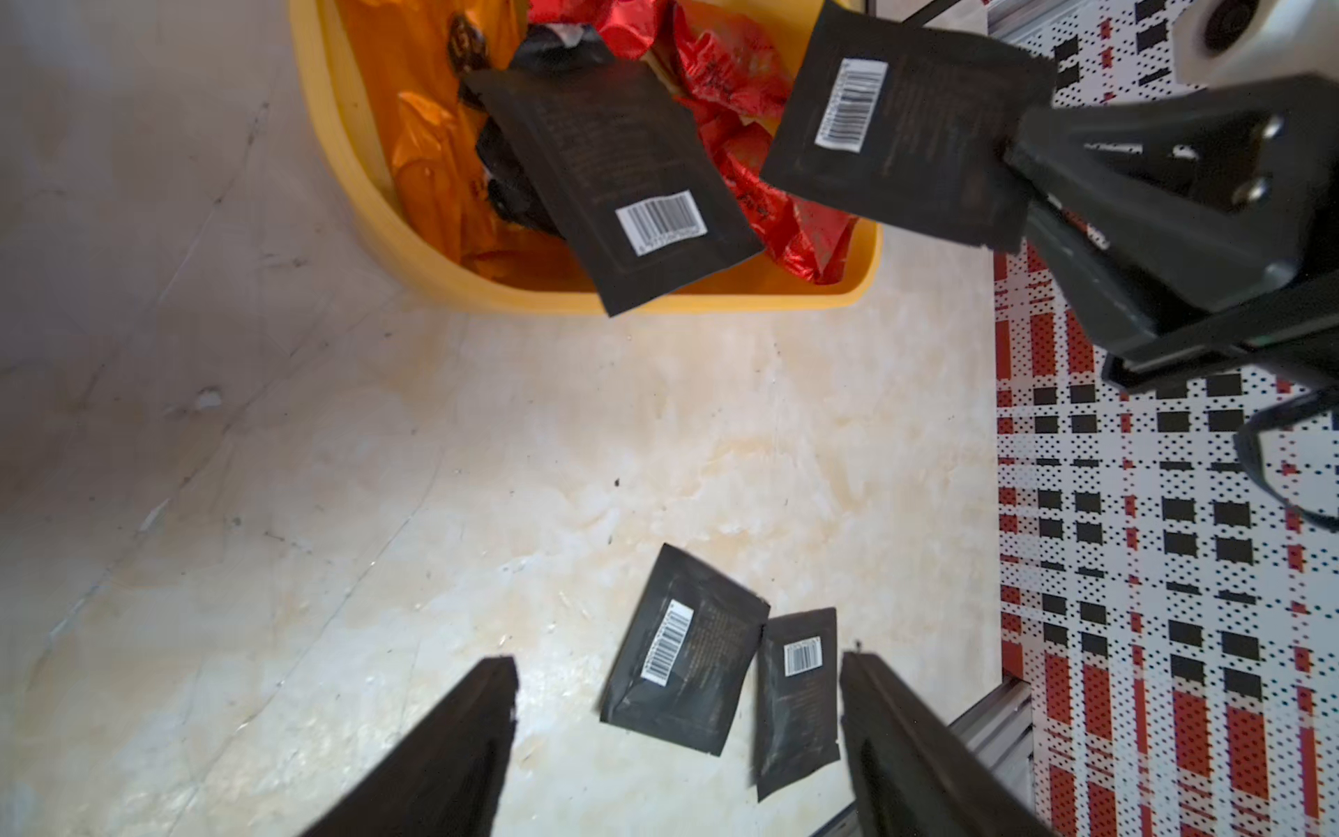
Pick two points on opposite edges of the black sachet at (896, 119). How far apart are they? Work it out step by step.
Real size ≈ 7.7 cm
Edges: (793, 92), (1005, 149)
Size in pixels = √((1005 − 793)² + (149 − 92)²) = 220 px
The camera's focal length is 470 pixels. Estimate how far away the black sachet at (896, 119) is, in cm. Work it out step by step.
Distance from the camera = focal length × real size / size in pixels = 470 × 7.7 / 220 = 16.4 cm
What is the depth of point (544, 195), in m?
0.151
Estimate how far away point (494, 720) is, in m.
0.087
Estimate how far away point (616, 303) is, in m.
0.149
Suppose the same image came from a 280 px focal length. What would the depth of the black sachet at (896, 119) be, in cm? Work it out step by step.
Distance from the camera = focal length × real size / size in pixels = 280 × 7.7 / 220 = 9.8 cm
